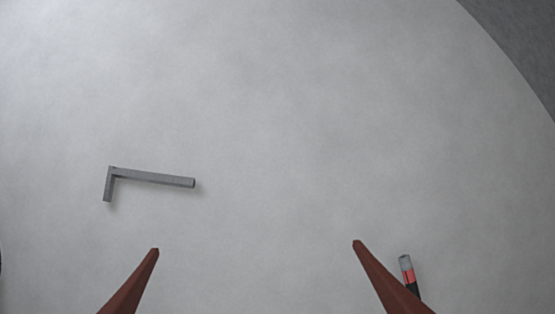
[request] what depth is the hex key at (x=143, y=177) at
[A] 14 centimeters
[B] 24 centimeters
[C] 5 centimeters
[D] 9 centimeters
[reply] B
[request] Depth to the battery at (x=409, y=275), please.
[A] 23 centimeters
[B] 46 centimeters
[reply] A
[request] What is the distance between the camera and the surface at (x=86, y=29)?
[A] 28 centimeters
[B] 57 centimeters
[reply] A
